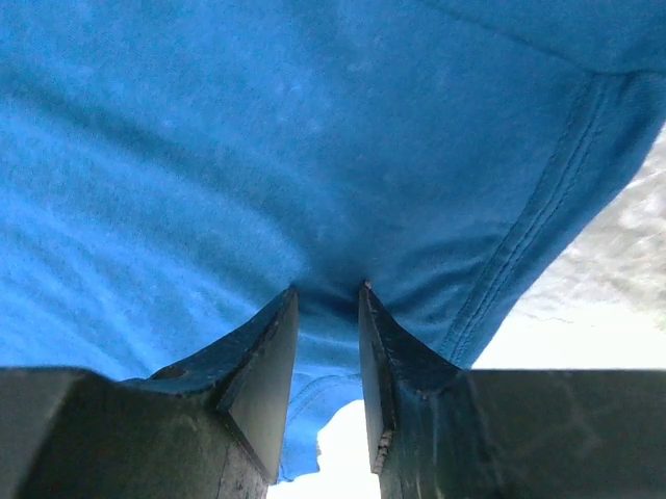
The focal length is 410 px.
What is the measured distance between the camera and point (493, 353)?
168 mm

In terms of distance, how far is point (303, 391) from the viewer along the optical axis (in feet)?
0.661

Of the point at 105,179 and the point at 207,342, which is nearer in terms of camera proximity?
the point at 105,179

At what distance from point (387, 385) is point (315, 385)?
14.1 centimetres

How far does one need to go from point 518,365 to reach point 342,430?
11.0 cm

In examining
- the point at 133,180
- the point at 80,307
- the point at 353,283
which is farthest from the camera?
the point at 80,307

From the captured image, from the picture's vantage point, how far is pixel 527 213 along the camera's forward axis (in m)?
0.118

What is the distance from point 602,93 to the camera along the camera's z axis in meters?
0.093

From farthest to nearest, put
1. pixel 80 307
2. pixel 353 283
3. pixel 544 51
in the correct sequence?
pixel 80 307 → pixel 353 283 → pixel 544 51

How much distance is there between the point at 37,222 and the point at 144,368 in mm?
88

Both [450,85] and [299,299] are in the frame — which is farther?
[299,299]

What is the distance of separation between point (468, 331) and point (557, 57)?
9.9cm

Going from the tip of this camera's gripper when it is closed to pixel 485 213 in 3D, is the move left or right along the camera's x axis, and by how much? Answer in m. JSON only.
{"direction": "right", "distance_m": 0.047}

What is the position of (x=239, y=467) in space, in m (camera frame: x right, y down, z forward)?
(-0.018, 0.039, 0.073)

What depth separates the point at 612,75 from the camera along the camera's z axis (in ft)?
0.295

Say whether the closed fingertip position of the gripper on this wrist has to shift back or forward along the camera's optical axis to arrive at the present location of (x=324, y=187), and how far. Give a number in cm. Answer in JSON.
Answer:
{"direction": "back", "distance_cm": 3.3}

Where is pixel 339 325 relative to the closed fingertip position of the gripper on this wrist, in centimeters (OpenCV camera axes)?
(0.5, 1.2, 1.1)

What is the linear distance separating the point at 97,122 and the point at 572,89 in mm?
120

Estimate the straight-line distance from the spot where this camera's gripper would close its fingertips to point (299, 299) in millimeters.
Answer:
10

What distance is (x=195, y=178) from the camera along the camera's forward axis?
0.385 feet

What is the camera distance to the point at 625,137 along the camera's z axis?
9.9 cm

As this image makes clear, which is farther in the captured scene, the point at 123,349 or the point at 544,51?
the point at 123,349

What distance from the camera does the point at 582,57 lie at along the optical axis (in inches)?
3.46

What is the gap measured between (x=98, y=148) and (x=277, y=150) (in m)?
0.051

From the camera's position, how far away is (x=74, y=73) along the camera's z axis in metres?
0.098

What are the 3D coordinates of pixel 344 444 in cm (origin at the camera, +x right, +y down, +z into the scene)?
(0.2, 12.0, 24.8)

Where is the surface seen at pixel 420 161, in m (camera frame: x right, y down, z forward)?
(0.021, -0.023, 0.109)
